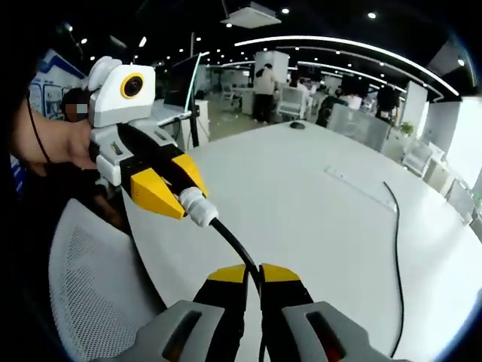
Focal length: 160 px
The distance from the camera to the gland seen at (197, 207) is 10.8 centimetres.
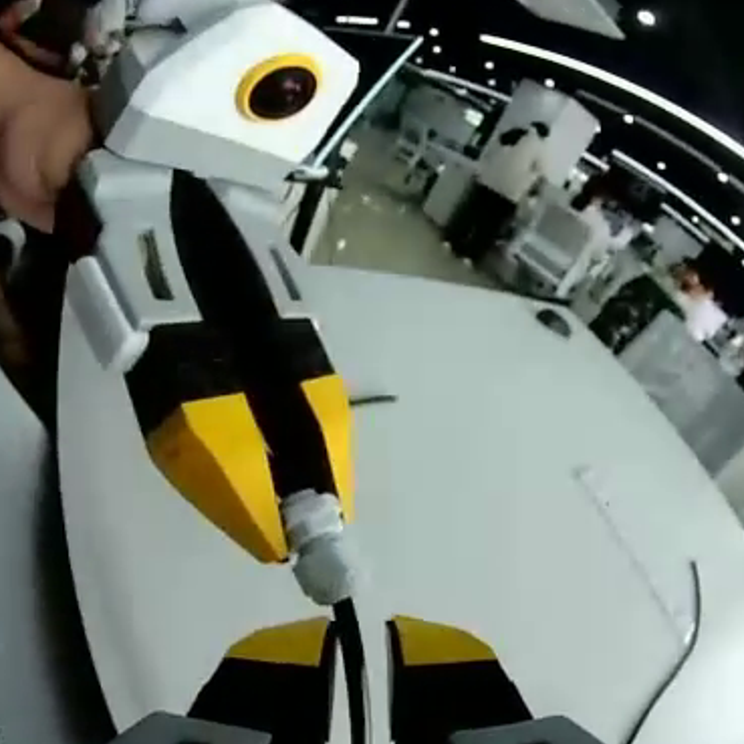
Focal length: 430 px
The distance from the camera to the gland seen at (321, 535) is 11.3 centimetres.
